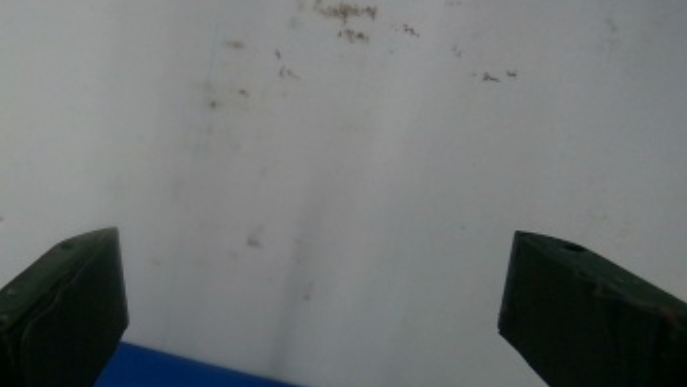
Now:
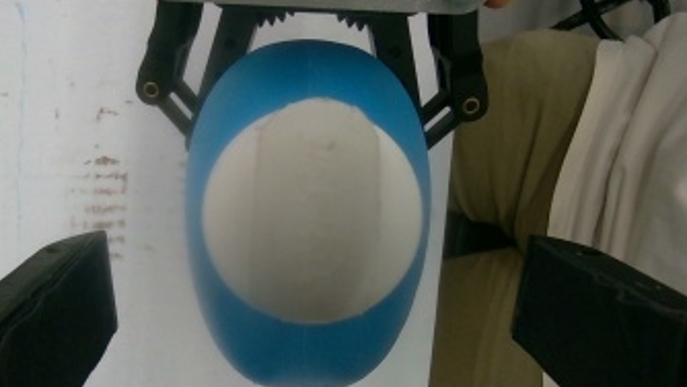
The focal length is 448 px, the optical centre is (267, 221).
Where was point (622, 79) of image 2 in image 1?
out of view
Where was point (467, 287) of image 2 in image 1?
out of view
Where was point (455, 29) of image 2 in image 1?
moved
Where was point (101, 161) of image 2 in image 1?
out of view
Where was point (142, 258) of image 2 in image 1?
[397, 45]
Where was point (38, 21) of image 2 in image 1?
out of view
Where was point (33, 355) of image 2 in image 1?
on the gripper
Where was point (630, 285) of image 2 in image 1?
on the gripper
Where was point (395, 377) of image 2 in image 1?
out of view
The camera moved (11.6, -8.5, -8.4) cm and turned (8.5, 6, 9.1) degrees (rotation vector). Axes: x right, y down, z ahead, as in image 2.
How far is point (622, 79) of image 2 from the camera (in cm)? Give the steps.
In image 1: out of view, so can't triangulate
Depth ~ 35.9 cm
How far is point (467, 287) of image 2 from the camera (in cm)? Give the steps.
In image 1: out of view, so can't triangulate
Depth ~ 43.9 cm
